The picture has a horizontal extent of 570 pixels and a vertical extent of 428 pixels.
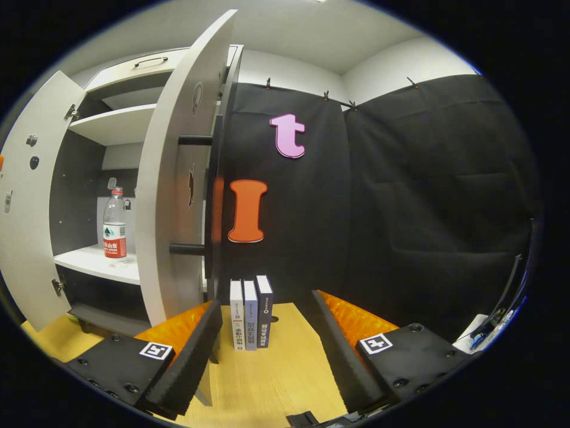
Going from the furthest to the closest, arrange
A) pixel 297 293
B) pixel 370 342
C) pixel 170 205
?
pixel 297 293, pixel 170 205, pixel 370 342

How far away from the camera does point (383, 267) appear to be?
783mm

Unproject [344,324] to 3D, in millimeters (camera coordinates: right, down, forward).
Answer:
(38, 73, 91)

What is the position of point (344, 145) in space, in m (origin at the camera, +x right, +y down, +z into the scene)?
(0.331, -0.416, 0.940)

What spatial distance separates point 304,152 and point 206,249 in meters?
0.84

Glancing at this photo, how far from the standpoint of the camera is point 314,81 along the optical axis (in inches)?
40.48

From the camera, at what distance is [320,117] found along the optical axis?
35.95 inches

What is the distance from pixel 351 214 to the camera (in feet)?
3.12

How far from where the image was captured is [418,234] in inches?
26.28

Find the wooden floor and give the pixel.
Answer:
[269, 368]

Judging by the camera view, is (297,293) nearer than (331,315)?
No

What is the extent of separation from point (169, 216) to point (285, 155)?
77.7cm

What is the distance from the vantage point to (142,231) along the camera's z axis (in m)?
0.09

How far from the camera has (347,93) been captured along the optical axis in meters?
1.15

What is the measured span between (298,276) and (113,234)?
0.76m

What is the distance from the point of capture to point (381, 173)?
828 millimetres

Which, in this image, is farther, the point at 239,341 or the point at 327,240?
the point at 327,240

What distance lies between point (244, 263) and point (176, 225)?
0.65 m
